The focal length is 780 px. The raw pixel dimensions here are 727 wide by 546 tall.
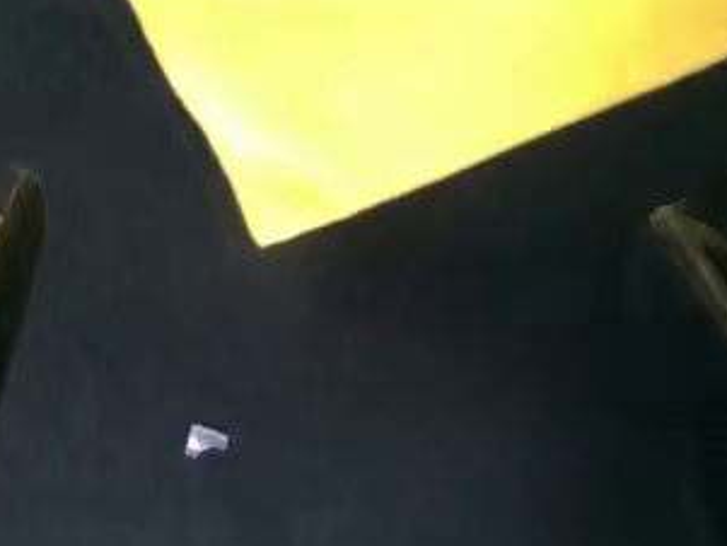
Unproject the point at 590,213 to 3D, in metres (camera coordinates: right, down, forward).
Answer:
(0.060, -0.016, 0.218)

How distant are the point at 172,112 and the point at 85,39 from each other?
3.0cm

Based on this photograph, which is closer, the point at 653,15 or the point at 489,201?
the point at 653,15

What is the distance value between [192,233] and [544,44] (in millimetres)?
107

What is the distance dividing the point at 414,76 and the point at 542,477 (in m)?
0.131

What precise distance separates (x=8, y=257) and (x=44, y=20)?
125 millimetres

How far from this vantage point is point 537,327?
23.2cm

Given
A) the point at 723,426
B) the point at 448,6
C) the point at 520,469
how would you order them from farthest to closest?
the point at 520,469 > the point at 448,6 > the point at 723,426

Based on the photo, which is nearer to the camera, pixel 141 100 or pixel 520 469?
pixel 141 100

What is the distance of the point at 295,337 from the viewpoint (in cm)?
23.5

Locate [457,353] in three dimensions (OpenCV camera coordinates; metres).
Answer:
(0.027, 0.024, 0.236)

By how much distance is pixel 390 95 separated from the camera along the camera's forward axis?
0.673 feet

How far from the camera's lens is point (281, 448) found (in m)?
0.252

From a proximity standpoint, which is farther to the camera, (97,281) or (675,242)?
(97,281)

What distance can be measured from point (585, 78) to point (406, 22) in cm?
4.6

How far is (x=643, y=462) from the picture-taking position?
249 mm

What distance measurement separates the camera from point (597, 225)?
8.63 inches

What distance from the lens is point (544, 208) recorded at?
0.715ft

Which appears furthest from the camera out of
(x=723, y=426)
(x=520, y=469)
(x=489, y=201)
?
(x=520, y=469)

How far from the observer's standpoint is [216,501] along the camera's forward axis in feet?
0.857

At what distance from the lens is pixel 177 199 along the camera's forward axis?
0.220 metres

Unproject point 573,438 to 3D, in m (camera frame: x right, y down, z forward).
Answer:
(0.063, 0.051, 0.246)

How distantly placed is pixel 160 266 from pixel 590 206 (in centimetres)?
12.2
